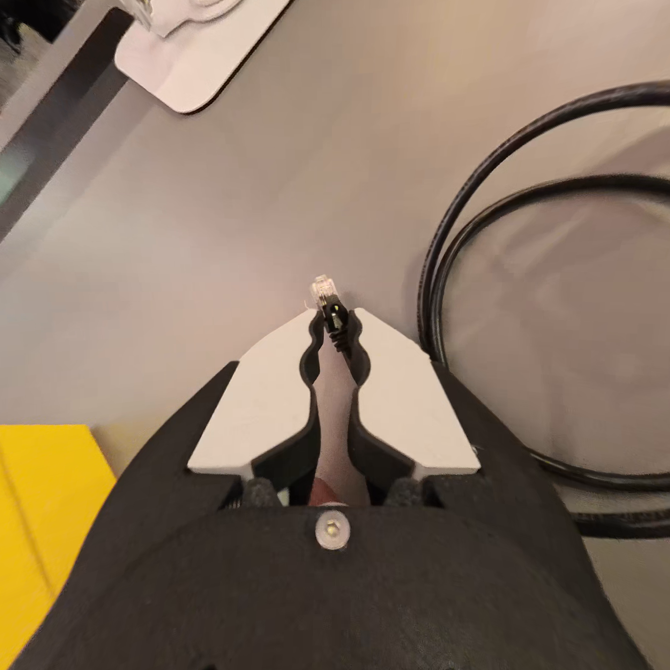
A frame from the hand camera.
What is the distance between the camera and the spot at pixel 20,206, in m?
Seen from the camera, the spot at pixel 20,206 lies at a depth of 0.289 meters.

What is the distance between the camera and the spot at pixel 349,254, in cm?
The spot at pixel 349,254 sits 16.7 centimeters from the camera.

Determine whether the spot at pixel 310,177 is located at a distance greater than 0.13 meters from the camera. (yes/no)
yes

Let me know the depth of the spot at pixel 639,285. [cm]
The spot at pixel 639,285 sits 12.2 centimeters from the camera.

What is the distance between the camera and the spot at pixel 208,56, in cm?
The distance between the lens and the spot at pixel 208,56 is 23.6 centimeters.

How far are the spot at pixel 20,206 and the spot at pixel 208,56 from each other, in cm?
The vector from the spot at pixel 20,206 to the spot at pixel 208,56 has a length of 24.6 centimeters.

